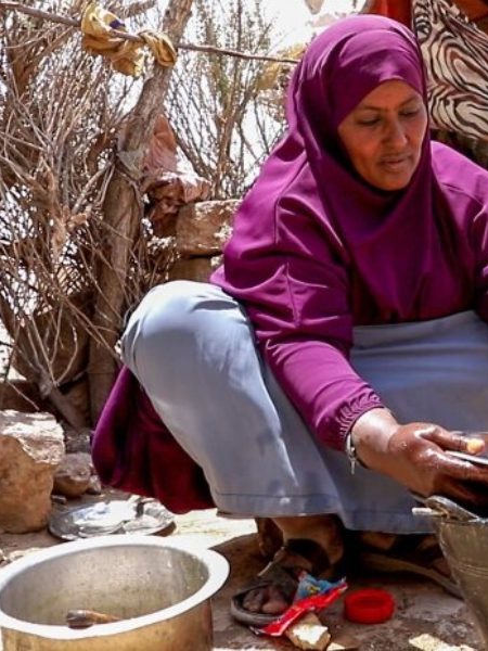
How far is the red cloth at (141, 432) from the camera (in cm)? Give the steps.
Opposite edges: (119, 372), (214, 507)
Real span ≈ 37.8 cm
Span in pixels = √((214 - 119)² + (507 - 372)²) = 165 px
Focal length ≈ 1020 px
Distance = focal length · real span / span in pixels = 1020 · 37.8 / 165 = 233.7 cm
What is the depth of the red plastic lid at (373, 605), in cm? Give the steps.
Opposite edges: (343, 605), (396, 605)
Real span ≈ 10.9 cm
Span in pixels = 396 - 343 = 53 px
Distance = focal length · real span / span in pixels = 1020 · 10.9 / 53 = 209.8 cm
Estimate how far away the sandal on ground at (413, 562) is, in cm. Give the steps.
Opposite edges: (352, 552), (456, 582)
Real span ≈ 24.6 cm
Span in pixels = √((456 - 352)² + (582 - 552)²) = 108 px
Distance = focal length · real span / span in pixels = 1020 · 24.6 / 108 = 232.3 cm
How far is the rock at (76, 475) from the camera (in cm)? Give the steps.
Opposite edges: (53, 486), (100, 486)
Real span ≈ 14.4 cm
Span in pixels = 100 - 53 = 47 px
Distance = focal length · real span / span in pixels = 1020 · 14.4 / 47 = 312.5 cm
